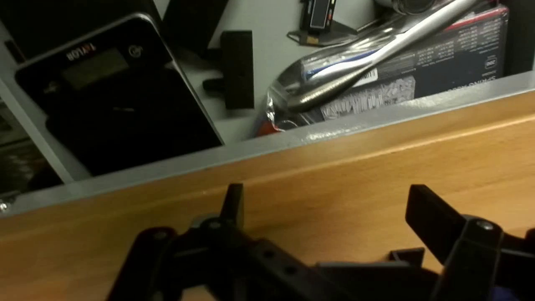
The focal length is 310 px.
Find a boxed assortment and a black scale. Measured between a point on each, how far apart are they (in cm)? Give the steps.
Boxed assortment: pixel (451, 62), depth ≈ 32.5 cm
Black scale: pixel (104, 84), depth ≈ 30.8 cm
Gap across the image ≈ 35.9 cm
Depth gap = 32.5 - 30.8 = 1.7 cm
Straight-line distance = sqrt(gap across the image^2 + depth gap^2) = sqrt(35.9^2 + 1.7^2) = 35.9 cm
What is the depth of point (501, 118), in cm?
23.0
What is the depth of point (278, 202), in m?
0.250
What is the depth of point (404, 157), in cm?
23.4
